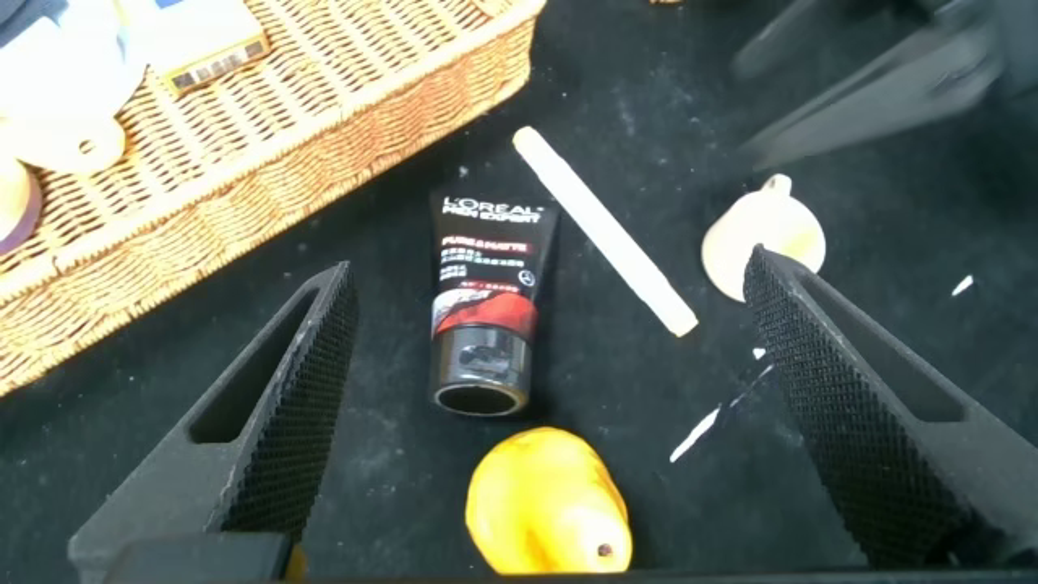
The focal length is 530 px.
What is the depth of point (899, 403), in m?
0.08
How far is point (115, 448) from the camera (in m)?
0.25
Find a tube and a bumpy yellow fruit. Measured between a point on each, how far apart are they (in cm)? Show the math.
Tube: pixel (495, 236), depth ≈ 28.4 cm
Bumpy yellow fruit: pixel (545, 510), depth ≈ 19.8 cm
Offset across the image ≈ 11.5 cm
Depth offset = 28.4 - 19.8 = 8.6 cm
Total distance = √(offset across the image² + depth offset²) = √(11.5² + 8.6²) = 14.4 cm
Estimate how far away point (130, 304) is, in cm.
25.9
